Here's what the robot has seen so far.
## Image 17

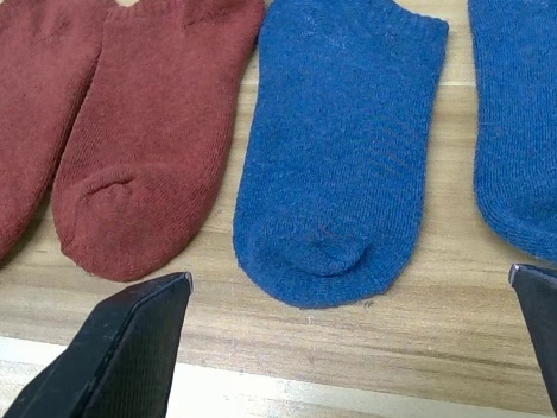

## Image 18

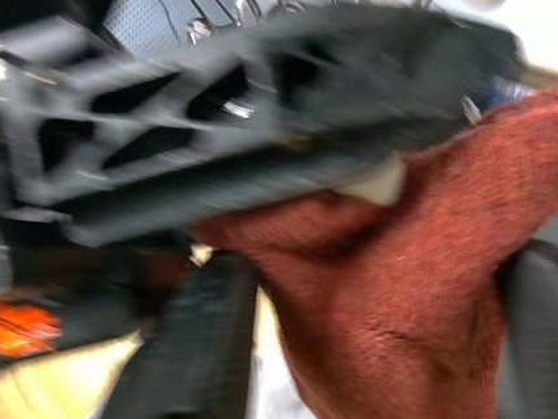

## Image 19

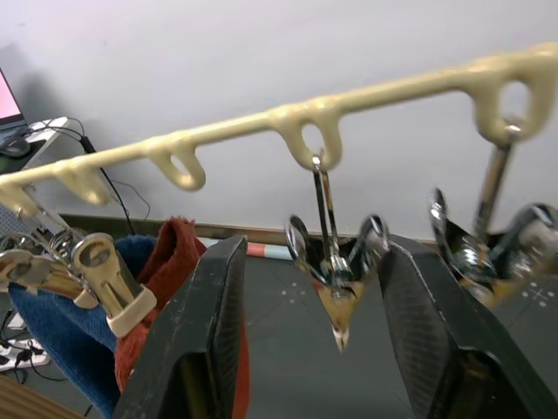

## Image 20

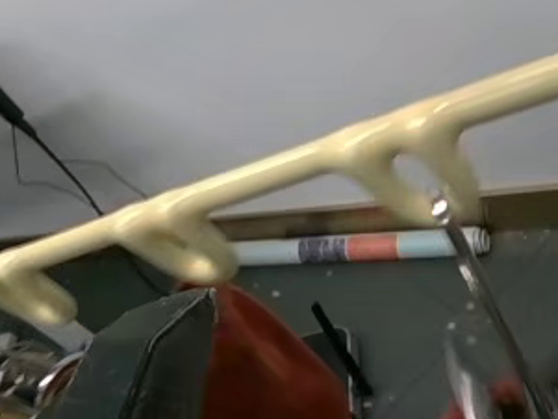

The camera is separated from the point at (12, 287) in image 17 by 22.9 centimeters.
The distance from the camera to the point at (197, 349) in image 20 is 9.5 centimeters.
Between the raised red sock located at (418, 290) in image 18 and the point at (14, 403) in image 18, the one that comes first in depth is the raised red sock located at (418, 290) in image 18.
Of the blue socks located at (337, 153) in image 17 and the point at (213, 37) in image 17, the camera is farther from the point at (213, 37) in image 17.
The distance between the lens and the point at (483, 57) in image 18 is 7.3 centimeters.
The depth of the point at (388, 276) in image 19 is 9.2 centimeters.
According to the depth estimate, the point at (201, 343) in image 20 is 9.7 centimeters from the camera.
